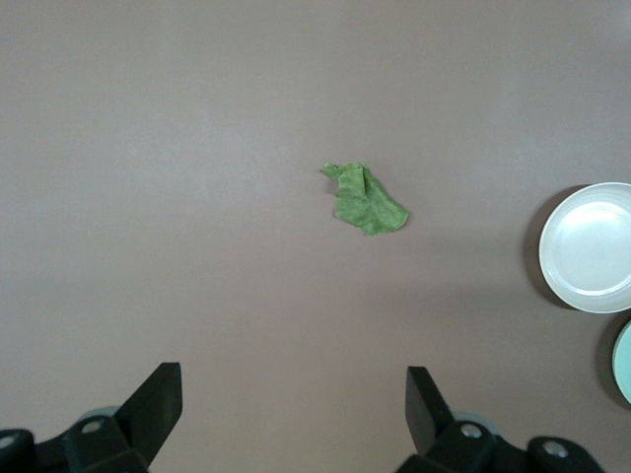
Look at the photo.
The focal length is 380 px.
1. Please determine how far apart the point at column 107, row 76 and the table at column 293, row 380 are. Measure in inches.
22.5
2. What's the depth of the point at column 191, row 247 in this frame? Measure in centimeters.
61.9
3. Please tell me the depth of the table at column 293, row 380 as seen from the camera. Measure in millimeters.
636
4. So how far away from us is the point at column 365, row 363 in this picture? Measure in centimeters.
62.7
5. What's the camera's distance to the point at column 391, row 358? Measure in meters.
0.624
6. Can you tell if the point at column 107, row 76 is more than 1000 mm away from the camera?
no
